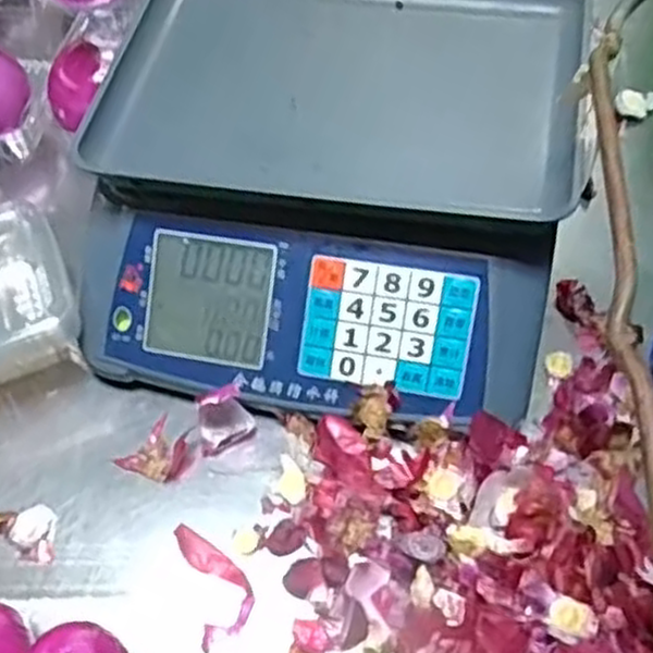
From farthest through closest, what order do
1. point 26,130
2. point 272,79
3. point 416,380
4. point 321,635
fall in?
point 26,130 → point 272,79 → point 416,380 → point 321,635

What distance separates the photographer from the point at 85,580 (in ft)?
1.68

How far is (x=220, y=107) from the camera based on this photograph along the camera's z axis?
0.60m

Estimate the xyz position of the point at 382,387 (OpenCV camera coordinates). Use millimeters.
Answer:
(37, 41, 543)

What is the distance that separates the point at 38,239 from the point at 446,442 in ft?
1.11

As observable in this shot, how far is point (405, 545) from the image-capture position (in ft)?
1.64

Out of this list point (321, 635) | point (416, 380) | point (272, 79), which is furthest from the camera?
point (272, 79)

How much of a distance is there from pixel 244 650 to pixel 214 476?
12.0 centimetres

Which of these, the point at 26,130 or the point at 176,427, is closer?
the point at 176,427

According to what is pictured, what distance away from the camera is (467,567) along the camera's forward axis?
48.6 centimetres

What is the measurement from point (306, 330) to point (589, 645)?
258 millimetres

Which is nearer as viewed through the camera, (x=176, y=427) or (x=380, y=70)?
(x=176, y=427)

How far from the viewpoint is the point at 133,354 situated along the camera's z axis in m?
0.58

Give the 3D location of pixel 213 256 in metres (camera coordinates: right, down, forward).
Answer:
(-0.078, -0.048, 0.564)

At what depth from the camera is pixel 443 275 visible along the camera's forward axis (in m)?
0.53

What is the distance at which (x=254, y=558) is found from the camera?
0.51m

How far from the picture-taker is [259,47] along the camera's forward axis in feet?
2.10

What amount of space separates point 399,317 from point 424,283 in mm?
27

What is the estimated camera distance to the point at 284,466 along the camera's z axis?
53.7 centimetres

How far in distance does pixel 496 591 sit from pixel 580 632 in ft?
0.17

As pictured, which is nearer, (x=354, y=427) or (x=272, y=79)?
(x=354, y=427)

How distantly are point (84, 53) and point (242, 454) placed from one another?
0.39 meters

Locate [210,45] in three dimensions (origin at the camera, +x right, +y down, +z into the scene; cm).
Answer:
(-8.9, -21.4, 63.0)
